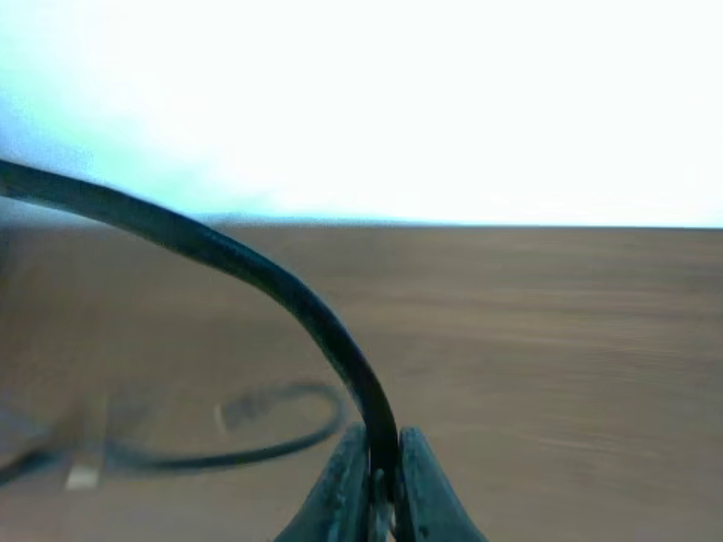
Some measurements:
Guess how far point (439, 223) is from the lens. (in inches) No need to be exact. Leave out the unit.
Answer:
23
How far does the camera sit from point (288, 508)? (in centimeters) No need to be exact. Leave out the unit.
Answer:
46
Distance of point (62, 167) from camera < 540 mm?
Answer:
No
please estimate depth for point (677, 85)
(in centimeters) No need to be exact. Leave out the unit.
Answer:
37
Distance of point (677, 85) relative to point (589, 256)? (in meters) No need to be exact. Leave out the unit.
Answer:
0.19
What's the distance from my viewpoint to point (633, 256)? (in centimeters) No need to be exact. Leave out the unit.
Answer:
49
